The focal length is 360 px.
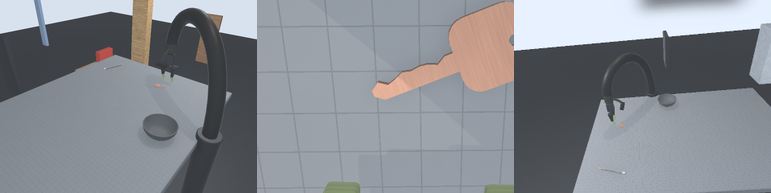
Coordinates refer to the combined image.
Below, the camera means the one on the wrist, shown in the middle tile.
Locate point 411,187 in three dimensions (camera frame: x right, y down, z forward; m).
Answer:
(0.010, 0.035, 0.136)

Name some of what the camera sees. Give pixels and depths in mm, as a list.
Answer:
- key (476, 53): 115 mm

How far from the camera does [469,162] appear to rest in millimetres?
131

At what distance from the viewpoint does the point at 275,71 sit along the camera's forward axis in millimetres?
129

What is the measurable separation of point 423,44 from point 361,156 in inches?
1.87

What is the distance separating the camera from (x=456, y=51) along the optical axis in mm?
116

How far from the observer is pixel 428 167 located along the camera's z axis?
5.23 inches

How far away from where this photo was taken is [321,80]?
12.8 centimetres

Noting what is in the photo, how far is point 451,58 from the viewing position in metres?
0.12

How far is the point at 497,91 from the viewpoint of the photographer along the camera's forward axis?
122 millimetres

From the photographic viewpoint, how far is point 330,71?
0.415 ft

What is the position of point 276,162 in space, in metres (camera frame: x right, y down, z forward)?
(-0.040, 0.025, 0.139)
